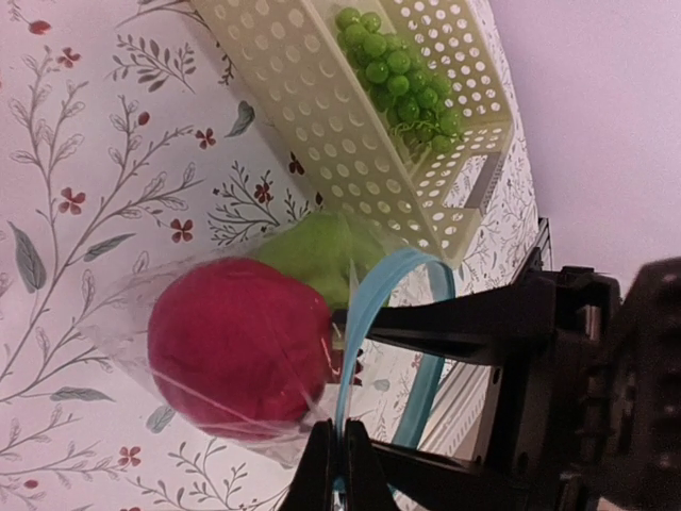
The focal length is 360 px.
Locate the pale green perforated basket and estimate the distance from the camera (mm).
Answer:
(319,117), 190 mm

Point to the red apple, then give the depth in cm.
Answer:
(239, 346), 11.9 cm

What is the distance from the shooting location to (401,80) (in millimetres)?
263

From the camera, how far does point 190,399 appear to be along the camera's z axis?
0.12 metres

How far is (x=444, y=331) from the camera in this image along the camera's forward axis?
113 mm

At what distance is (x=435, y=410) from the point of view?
0.38m

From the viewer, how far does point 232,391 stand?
118 mm

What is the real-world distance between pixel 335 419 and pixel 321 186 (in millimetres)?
176

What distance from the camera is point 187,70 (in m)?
0.18

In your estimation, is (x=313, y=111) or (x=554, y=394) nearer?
(x=554, y=394)

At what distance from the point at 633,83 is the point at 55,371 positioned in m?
0.83

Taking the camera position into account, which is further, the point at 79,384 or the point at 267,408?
the point at 79,384

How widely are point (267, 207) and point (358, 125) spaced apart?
0.08 metres

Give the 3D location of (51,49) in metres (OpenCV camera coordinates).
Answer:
(-0.144, -0.102, 0.124)

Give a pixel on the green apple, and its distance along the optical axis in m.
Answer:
(314, 256), 0.177 m

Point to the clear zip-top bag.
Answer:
(128, 319)

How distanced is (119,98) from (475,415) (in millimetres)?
538

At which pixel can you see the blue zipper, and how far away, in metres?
(362, 314), 0.103 metres

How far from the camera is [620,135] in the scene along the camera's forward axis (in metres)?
0.52

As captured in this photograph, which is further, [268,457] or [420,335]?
[268,457]

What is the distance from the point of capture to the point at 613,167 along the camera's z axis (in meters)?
0.56

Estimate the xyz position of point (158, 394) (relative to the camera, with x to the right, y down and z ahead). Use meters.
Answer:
(-0.099, 0.079, 0.173)
